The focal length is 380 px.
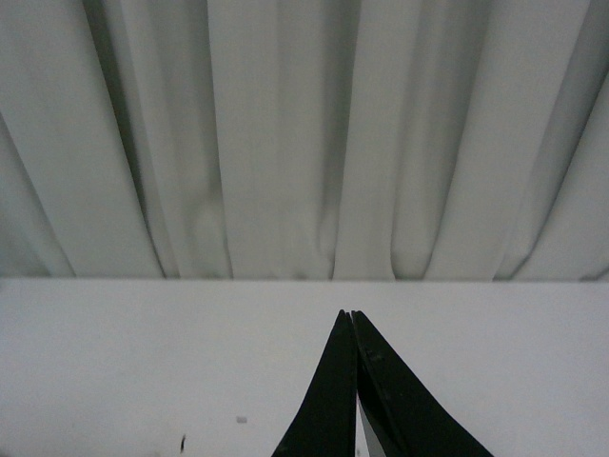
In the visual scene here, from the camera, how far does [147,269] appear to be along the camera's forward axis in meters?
0.544

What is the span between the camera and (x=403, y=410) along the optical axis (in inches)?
2.56

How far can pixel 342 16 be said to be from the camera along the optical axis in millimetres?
361

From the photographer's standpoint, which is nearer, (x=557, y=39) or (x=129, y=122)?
(x=557, y=39)

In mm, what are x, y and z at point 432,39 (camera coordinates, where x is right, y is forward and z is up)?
(124, 365, 188)

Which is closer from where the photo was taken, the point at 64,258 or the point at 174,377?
the point at 174,377

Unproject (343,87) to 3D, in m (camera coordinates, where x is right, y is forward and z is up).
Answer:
(0.040, 0.398, 0.154)

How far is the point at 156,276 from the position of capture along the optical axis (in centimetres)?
55.3

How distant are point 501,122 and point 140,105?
0.389m

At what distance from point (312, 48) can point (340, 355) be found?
14.07 inches

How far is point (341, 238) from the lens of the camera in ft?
1.613

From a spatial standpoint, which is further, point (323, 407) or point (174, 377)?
point (174, 377)

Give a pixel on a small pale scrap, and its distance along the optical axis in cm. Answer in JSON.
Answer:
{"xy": [243, 419], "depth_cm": 36.2}

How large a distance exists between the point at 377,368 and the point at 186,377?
38.1cm

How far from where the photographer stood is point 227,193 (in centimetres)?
45.7

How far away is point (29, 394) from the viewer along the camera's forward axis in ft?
1.274

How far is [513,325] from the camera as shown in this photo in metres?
0.467

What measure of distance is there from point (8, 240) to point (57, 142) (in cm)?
20.2
